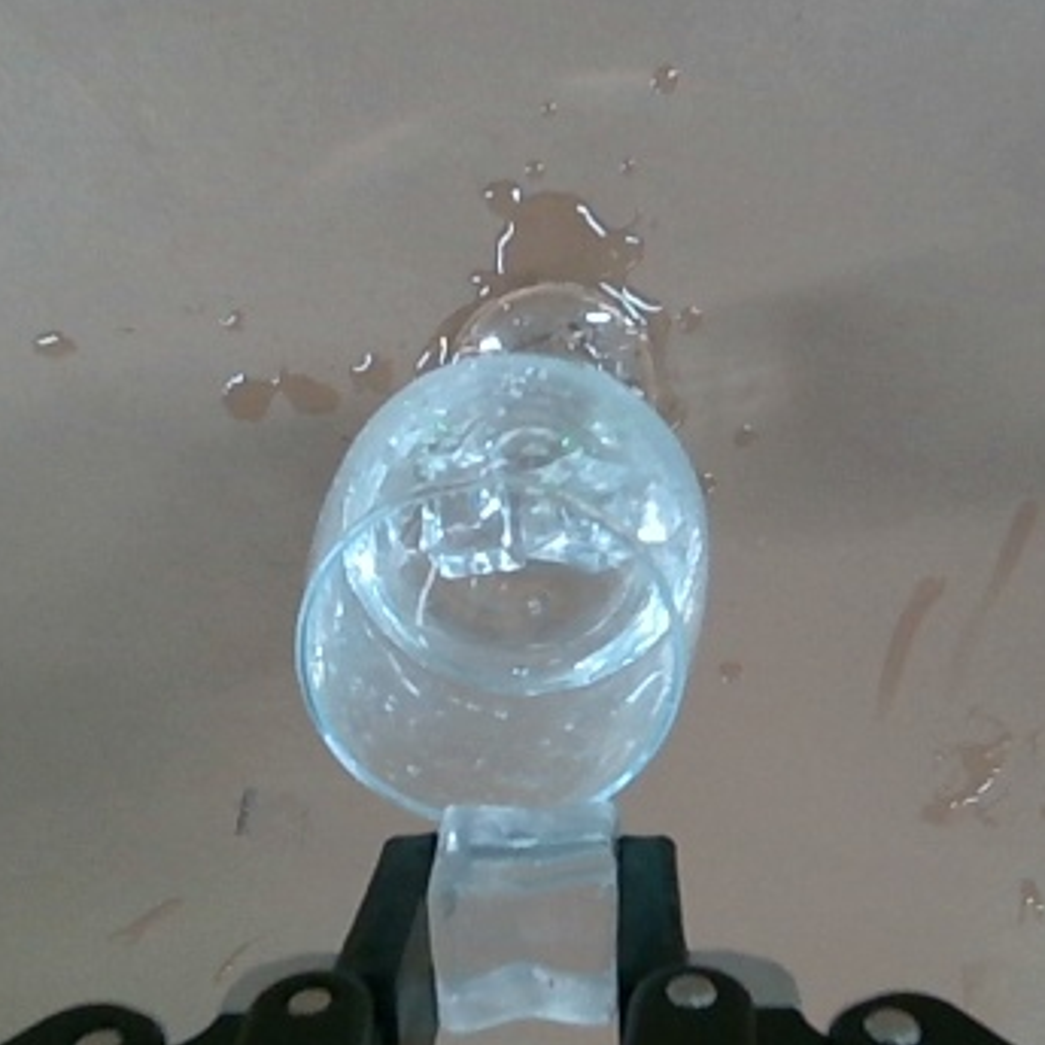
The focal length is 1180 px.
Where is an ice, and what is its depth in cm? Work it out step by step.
Location: (527, 876)
Endpoints: (522, 809), (522, 1019)
Span in the image = 1019 - 809 = 210 px
True span: about 2.7 cm
Distance from the camera = focal length * true span / span in the image = 1180 * 2.7 / 210 = 15.2 cm
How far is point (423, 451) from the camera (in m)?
0.274
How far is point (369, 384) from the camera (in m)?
0.378
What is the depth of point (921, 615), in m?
0.398
